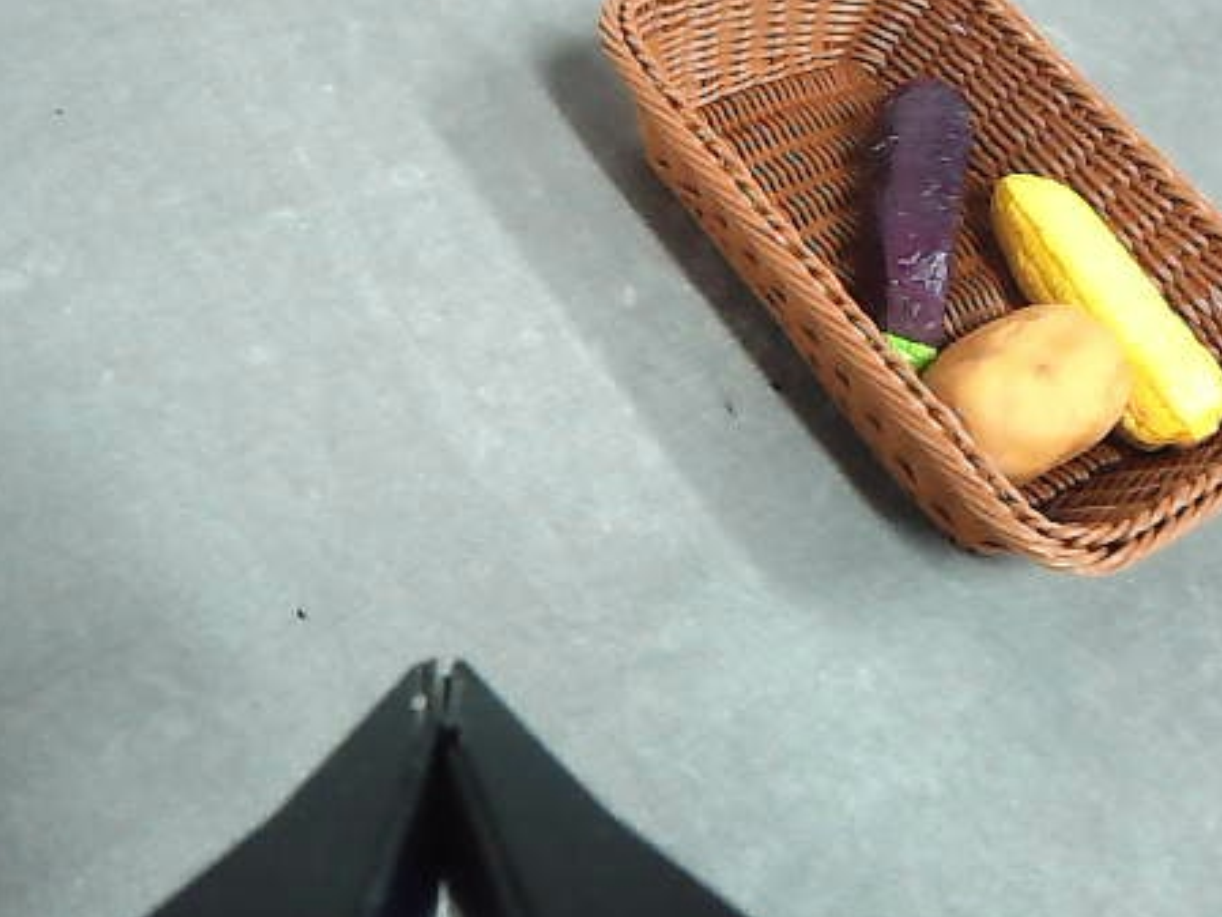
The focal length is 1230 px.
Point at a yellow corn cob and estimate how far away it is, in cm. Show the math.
Pixel: (1068, 259)
Edges: (1013, 174), (1199, 438)
Size in the image = √((1199 - 1013)² + (438 - 174)²) = 323 px
Real size ≈ 12.7 cm
Depth = focal length × real size / size in the image = 1230 × 12.7 / 323 = 48.4 cm
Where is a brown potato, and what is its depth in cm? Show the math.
Pixel: (1038, 382)
Edges: (990, 325), (1092, 445)
Size in the image = √((1092 - 990)² + (445 - 325)²) = 157 px
Real size ≈ 5.6 cm
Depth = focal length × real size / size in the image = 1230 × 5.6 / 157 = 43.9 cm
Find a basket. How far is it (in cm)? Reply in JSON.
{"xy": [760, 58], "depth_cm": 55.8}
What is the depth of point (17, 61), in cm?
52.3
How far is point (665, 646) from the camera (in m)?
0.430
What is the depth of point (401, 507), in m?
0.442
